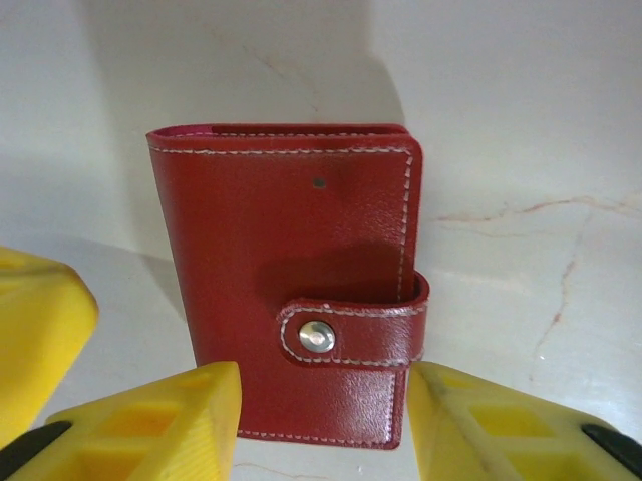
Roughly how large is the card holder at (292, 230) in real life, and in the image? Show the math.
Physical size ≈ 10.1 cm
Edges: (287, 124), (287, 441)
Apparent size = 441 - 124 = 317 px
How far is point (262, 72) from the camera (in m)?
0.107
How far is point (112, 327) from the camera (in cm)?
17.4
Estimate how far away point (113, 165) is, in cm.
13.6
